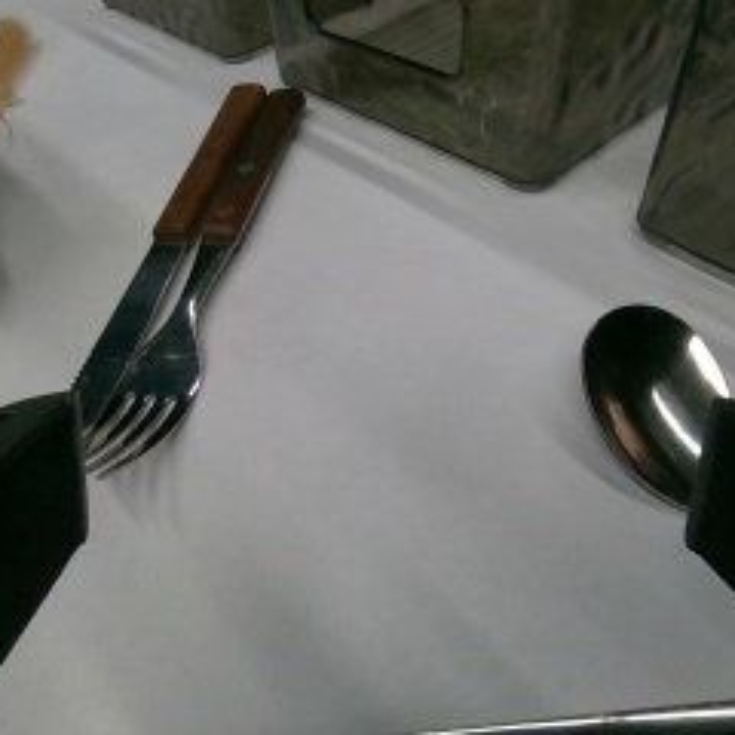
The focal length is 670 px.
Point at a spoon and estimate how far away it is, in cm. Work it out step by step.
Location: (653, 381)
Opposite edges: (610, 446), (705, 351)
Apparent size = √((705 - 610)² + (446 - 351)²) = 134 px
True size ≈ 3.3 cm
Distance = focal length × true size / apparent size = 670 × 3.3 / 134 = 16.5 cm
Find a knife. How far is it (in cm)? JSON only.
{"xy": [176, 231], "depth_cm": 22.7}
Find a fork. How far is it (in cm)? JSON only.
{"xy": [157, 390], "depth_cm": 18.9}
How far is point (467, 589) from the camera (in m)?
0.143
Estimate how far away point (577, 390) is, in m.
0.174
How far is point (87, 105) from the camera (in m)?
0.324
